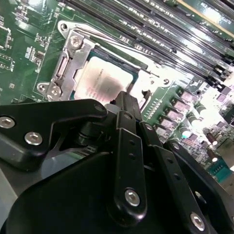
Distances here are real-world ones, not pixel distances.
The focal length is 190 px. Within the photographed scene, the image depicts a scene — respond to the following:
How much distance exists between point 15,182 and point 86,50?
4.42 inches

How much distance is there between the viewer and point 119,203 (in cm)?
6.1

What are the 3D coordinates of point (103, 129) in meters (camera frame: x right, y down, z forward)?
(-0.008, 0.008, 0.114)

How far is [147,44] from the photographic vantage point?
15.3 centimetres

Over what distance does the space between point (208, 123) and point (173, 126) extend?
0.111 feet

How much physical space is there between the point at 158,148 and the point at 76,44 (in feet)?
0.332

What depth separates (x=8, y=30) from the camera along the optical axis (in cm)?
14.8

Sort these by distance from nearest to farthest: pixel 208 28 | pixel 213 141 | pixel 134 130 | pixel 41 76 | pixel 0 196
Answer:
1. pixel 0 196
2. pixel 134 130
3. pixel 208 28
4. pixel 41 76
5. pixel 213 141

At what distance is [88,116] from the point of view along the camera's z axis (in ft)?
0.343

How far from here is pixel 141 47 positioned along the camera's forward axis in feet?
0.505

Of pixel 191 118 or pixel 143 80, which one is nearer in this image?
pixel 143 80

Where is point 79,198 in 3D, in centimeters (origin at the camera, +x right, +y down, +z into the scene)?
(-1.3, 2.7, 6.4)

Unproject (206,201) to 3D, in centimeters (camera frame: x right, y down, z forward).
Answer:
(4.5, 4.3, 9.8)

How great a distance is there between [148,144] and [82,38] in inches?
3.75

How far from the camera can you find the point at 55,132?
3.63 inches

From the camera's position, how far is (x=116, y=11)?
140 millimetres

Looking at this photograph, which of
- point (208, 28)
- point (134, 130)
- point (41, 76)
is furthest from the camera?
point (41, 76)

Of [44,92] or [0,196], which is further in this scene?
[44,92]

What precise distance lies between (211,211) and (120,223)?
2.11 inches

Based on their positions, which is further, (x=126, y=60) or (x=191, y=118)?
(x=191, y=118)

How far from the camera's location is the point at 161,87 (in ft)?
0.567

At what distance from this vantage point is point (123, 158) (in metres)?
0.081

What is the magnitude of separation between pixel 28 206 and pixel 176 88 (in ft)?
0.497
